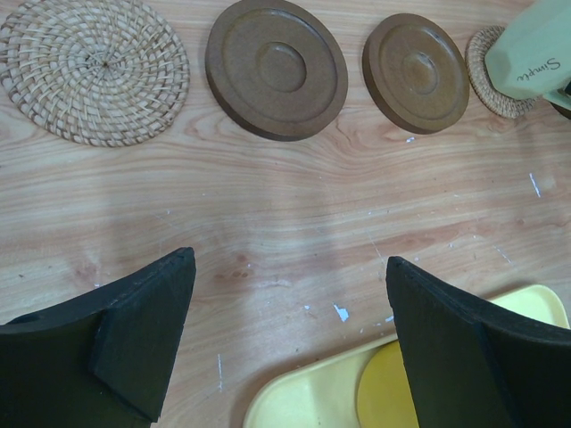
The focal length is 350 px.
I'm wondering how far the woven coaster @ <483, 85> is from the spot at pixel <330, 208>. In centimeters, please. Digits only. 21.3
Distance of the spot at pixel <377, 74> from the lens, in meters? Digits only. 0.286
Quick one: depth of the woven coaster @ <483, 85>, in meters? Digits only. 0.337
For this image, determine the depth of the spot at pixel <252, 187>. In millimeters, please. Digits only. 245
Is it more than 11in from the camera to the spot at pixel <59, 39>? No
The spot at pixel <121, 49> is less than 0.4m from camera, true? Yes
